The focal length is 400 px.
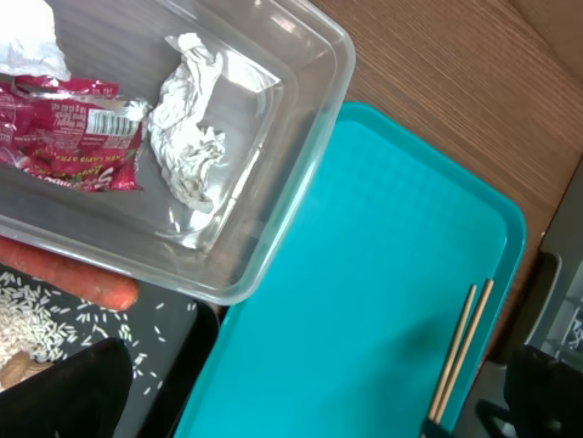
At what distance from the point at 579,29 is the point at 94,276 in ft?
1.74

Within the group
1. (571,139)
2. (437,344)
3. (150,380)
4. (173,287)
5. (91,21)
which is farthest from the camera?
(571,139)

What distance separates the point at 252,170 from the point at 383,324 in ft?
0.68

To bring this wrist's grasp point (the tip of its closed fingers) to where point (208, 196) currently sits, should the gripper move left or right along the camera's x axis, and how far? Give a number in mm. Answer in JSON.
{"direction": "left", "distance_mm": 71}

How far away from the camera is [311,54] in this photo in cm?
27.4

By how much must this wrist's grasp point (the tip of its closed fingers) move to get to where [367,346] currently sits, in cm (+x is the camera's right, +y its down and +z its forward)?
(7.2, 9.6, 30.3)

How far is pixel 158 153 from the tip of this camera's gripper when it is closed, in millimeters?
234

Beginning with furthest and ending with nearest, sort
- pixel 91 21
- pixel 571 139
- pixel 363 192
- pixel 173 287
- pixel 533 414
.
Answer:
pixel 571 139
pixel 363 192
pixel 91 21
pixel 173 287
pixel 533 414

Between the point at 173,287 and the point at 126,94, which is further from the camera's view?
the point at 126,94

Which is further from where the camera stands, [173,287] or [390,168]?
[390,168]

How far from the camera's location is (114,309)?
0.29 m

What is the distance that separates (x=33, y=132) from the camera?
0.27 m

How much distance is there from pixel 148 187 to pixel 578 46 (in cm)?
48.8

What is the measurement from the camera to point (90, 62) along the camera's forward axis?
28.7cm

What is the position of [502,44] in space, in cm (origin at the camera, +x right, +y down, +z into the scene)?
(23.5, -19.5, 42.2)

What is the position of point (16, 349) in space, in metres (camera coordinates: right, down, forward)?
(-0.190, 0.090, 0.284)

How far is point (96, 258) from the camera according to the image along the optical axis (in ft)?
0.69

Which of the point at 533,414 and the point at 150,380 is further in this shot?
the point at 150,380

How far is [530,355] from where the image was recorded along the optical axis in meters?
0.08

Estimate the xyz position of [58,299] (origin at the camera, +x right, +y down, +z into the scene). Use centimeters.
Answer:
(-16.7, 5.8, 29.4)

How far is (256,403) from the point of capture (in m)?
0.36

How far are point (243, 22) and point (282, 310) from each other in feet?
0.79

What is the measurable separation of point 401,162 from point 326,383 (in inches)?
9.08

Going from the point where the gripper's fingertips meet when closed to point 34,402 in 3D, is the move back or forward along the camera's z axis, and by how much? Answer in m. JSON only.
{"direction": "back", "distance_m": 0.027}

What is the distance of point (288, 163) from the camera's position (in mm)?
269

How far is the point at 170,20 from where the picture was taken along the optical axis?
0.30m

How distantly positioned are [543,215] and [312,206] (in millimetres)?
322
